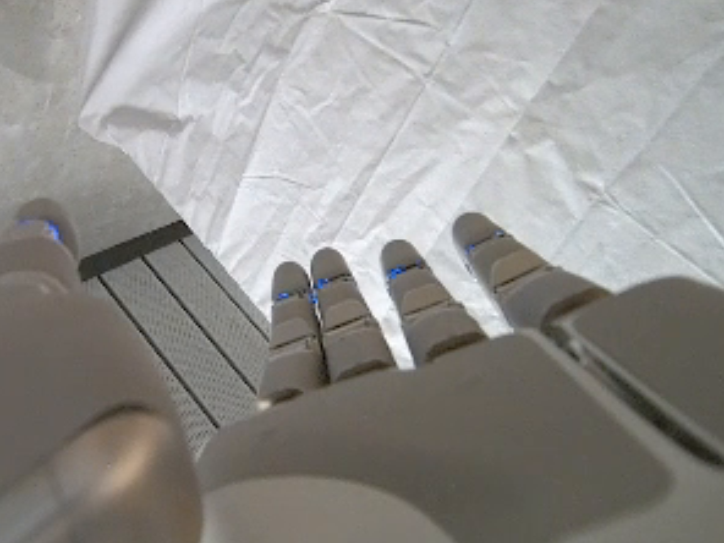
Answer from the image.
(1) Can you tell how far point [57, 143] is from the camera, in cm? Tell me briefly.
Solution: The depth of point [57, 143] is 127.1 cm.
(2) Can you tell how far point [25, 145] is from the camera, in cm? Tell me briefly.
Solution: The depth of point [25, 145] is 118.7 cm.
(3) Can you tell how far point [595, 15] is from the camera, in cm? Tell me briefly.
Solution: The depth of point [595, 15] is 62.4 cm.
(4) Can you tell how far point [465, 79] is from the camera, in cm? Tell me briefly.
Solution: The depth of point [465, 79] is 69.6 cm.
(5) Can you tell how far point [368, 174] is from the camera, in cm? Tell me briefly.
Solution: The depth of point [368, 174] is 79.4 cm.
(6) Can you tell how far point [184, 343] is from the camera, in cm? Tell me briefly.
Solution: The depth of point [184, 343] is 172.9 cm.
